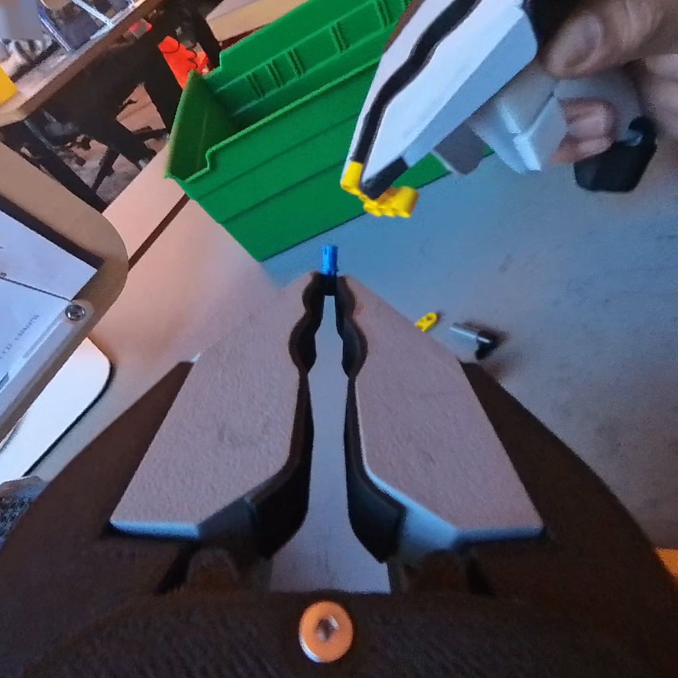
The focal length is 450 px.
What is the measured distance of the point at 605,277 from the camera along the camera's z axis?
0.230 m

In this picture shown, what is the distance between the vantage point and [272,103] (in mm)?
444

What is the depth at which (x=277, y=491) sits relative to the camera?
0.231ft

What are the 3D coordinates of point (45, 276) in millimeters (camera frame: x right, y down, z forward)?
(-199, -43, 296)

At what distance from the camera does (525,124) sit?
0.488 ft

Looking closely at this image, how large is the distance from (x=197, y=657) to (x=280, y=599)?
10 mm

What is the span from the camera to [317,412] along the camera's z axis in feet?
0.841

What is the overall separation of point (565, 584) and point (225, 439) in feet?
0.178

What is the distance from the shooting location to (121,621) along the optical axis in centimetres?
5.2

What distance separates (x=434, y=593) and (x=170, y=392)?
0.192 ft

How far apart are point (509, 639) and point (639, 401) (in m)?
0.176

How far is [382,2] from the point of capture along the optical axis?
1.292 feet

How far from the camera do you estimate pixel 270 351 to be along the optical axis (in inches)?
3.86

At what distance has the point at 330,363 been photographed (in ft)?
0.896

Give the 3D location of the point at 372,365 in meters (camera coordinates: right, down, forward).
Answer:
(0.007, 0.005, 0.095)

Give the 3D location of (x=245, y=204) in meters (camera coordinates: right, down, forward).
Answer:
(-0.068, -0.097, 0.316)
